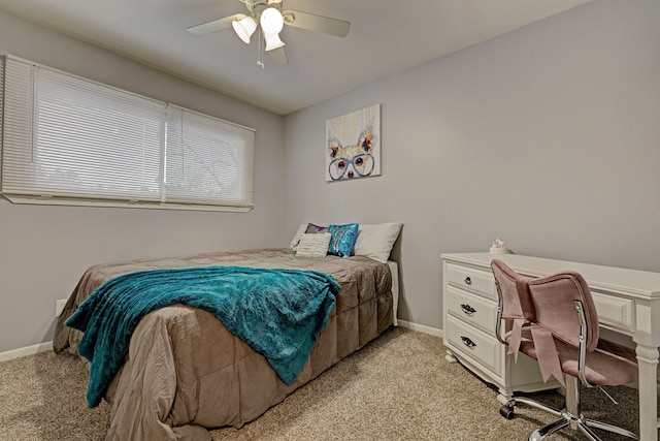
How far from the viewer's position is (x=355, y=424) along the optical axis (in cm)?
138

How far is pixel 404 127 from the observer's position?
9.13 ft

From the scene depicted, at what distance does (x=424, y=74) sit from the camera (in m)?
2.66

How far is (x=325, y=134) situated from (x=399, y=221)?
149cm

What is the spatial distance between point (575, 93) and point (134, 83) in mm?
3638

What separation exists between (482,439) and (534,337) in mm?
548

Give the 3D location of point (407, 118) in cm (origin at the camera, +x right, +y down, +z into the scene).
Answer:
(78, -102, 276)

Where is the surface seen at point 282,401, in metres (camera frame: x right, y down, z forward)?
(-0.27, 1.02, 1.57)

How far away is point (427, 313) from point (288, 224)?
2.20 m

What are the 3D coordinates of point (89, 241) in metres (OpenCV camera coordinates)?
(-2.05, 0.18, 2.36)

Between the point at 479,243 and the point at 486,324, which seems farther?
the point at 479,243

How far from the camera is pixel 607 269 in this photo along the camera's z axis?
4.94 feet

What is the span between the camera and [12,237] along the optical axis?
205cm

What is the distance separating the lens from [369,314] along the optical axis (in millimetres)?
2299

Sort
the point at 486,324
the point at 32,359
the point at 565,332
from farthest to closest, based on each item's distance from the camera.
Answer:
the point at 32,359 → the point at 486,324 → the point at 565,332

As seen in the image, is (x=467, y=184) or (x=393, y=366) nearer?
(x=393, y=366)

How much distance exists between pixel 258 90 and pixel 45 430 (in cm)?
318

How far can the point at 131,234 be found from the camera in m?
2.59

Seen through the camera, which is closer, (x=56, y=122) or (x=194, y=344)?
(x=194, y=344)

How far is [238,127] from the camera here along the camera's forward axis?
3.45 metres

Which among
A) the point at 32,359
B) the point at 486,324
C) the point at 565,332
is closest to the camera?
the point at 565,332

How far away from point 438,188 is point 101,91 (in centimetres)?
311

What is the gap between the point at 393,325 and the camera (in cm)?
272
